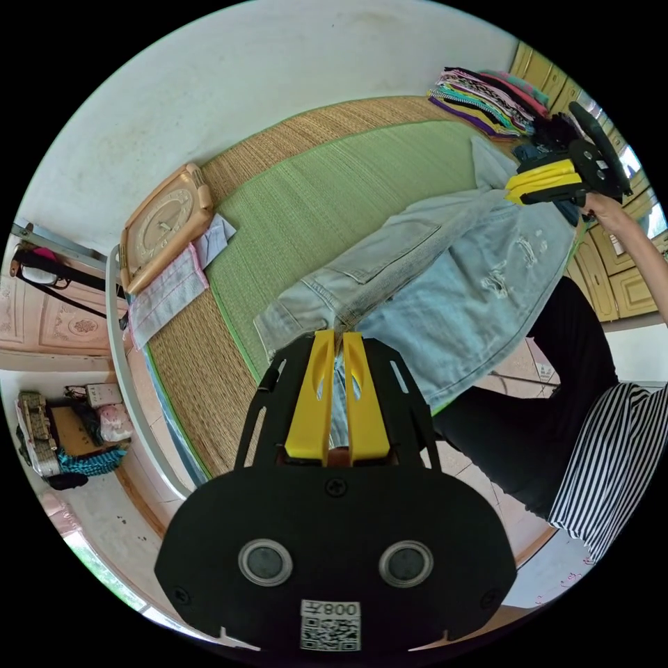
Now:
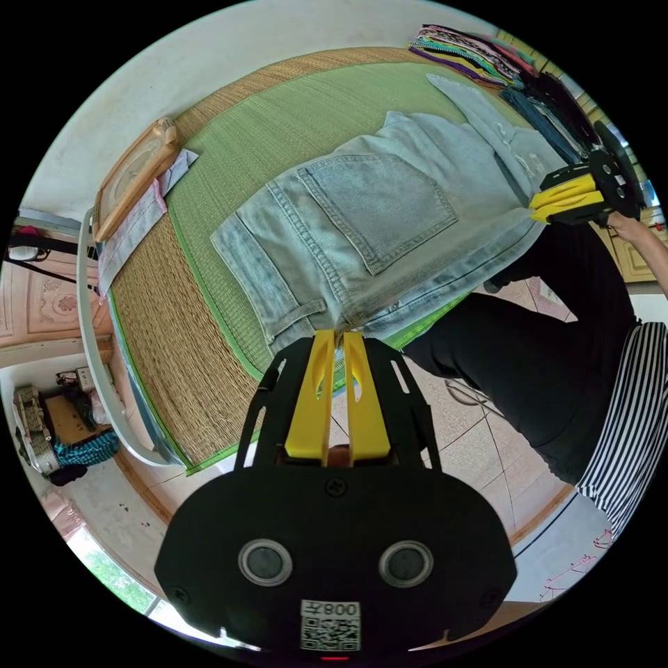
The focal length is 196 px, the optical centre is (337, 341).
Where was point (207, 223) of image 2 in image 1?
[255, 315]
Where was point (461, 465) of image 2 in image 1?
hidden
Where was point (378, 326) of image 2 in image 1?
hidden
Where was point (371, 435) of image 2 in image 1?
on the gripper
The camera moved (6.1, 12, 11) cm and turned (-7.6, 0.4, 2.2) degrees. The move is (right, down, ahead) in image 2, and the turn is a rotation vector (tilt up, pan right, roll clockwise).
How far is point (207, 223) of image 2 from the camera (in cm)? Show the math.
Match in image 1: (255, 315)
Lens distortion: too large to triangulate
Estimated depth ~ 28.0 cm
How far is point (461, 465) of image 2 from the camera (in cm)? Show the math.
Match in image 1: hidden, so can't triangulate
Estimated depth ~ 97.5 cm
